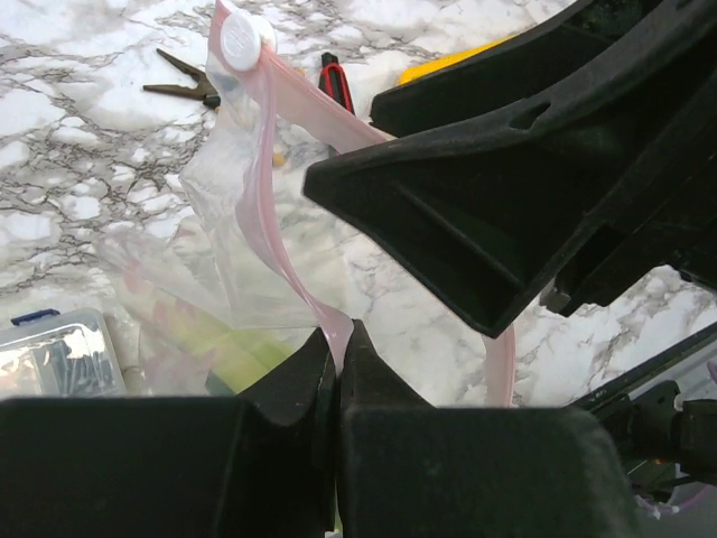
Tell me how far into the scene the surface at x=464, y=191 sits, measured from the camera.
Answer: 12.1 cm
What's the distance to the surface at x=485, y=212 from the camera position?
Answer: 12.2 cm
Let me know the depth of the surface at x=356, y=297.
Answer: 46.8 cm
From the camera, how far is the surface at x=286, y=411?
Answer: 7.1 cm
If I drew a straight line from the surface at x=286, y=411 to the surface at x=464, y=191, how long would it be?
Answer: 7.9 cm
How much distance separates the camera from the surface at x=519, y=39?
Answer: 14.9 cm
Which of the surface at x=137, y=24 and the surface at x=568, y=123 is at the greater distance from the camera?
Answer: the surface at x=137, y=24
